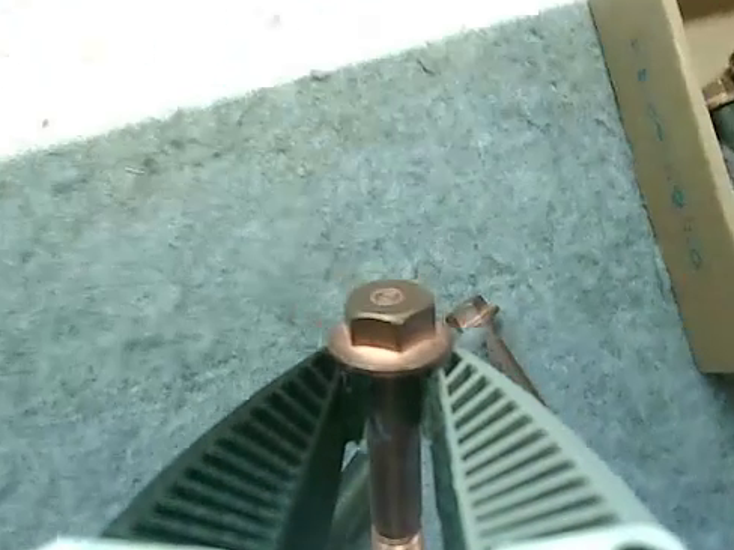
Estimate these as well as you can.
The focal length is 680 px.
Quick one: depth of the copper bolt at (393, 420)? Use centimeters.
I'd say 11.5 centimeters.
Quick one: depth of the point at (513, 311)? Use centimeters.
I'd say 25.3 centimeters.
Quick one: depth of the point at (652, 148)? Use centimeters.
I'd say 24.3 centimeters.
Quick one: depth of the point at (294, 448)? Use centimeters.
I'd say 10.1 centimeters.
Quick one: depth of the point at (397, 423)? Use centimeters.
I'd say 11.6 centimeters.
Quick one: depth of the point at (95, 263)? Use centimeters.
I'd say 25.7 centimeters.
